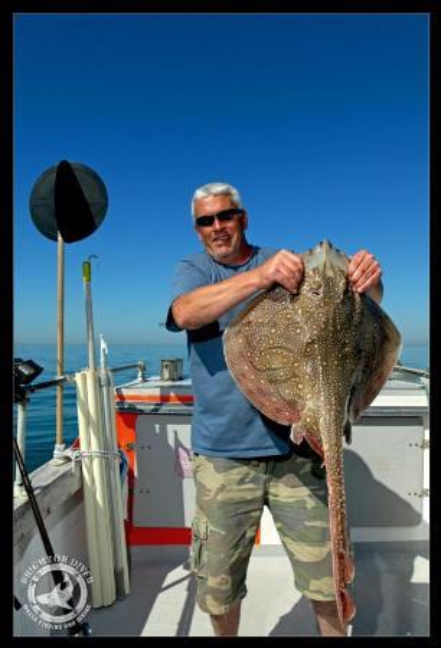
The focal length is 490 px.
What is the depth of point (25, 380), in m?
2.805
